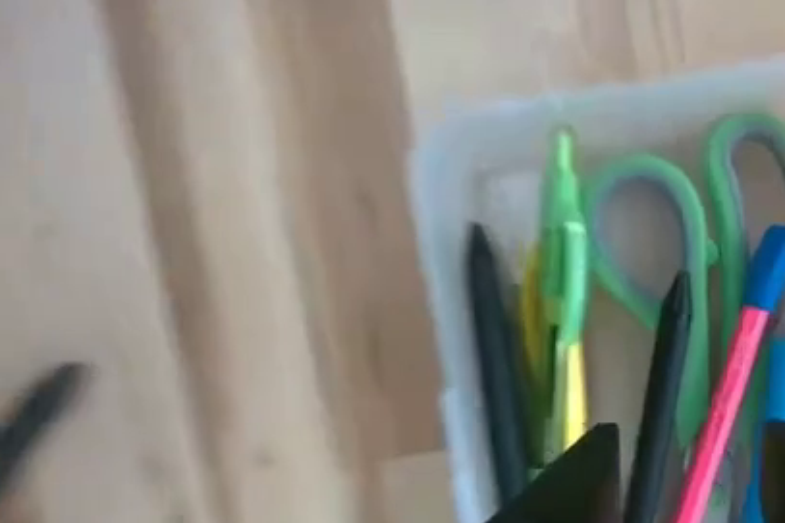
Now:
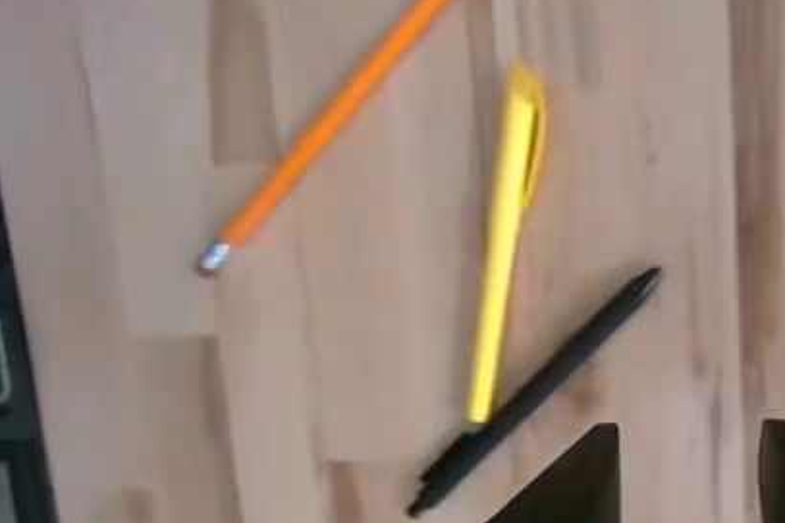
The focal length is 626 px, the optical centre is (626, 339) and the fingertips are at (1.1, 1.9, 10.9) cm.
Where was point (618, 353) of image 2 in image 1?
[48, 468]
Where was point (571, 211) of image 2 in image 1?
out of view
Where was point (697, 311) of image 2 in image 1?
[138, 407]
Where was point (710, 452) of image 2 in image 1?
out of view
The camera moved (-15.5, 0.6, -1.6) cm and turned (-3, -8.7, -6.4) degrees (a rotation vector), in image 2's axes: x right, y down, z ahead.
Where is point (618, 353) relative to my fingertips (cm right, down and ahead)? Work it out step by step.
Match in image 1: (48, 468)
Lens distortion: small
Without the rotation = (48, 468) rotated by (3, 8.7, 6.4) degrees = (199, 369)
Disparity in x = 199 − 618 = -419 px
Pixels from centre = 199 − 626 = -427 px
Depth = (focal length × move right − pixels from centre × move ahead) ÷ disparity = (626 × (-15.5) − (-427) × (-1.6)) ÷ (-419) = (-9703 − 683.2) ÷ (-419) = -10386.2 ÷ (-419) = 24.8 cm
Right of the camera = (x − centre x) × depth ÷ focal length = (618 − 626) × 24.8 ÷ 626 = -0.3 cm
Down from the camera = (y − centre y) × depth ÷ focal length = (353 − 339) × 24.8 ÷ 626 = 0.6 cm
From the fingertips = (right, down, depth) − fingertips = (-0.3, 0.6, 24.8) − (1.1, 1.9, 10.9) = (-1.4, -1.3, 13.9) cm
If I closed now, would that point be between the fingertips? no
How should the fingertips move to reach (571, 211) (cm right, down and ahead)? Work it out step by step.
Match in image 1: out of view, so can't triangulate
Depth ≈ 24.1 cm
Right of the camera = (x − centre x) × depth ÷ focal length = (571 − 626) × 24.1 ÷ 626 = -2.1 cm
Down from the camera = (y − centre y) × depth ÷ focal length = (211 − 339) × 24.1 ÷ 626 = -4.9 cm
From the fingertips = (right, down, depth) − fingertips = (-2.1, -4.9, 24.1) − (1.1, 1.9, 10.9) = (-3.2, -6.8, 13.2) cm
If I closed now, would that point be between the fingertips? no
